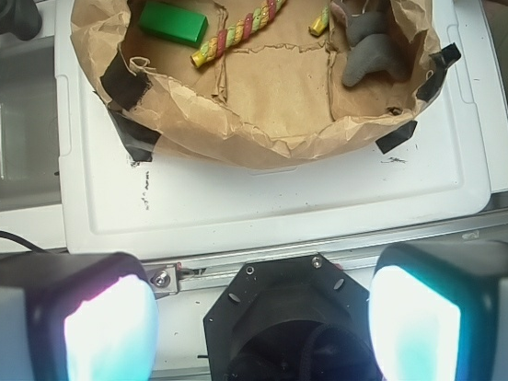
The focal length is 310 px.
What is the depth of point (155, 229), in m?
0.283
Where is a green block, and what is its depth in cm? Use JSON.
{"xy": [172, 22], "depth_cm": 28.4}
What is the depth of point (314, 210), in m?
0.282
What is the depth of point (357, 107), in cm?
28.3
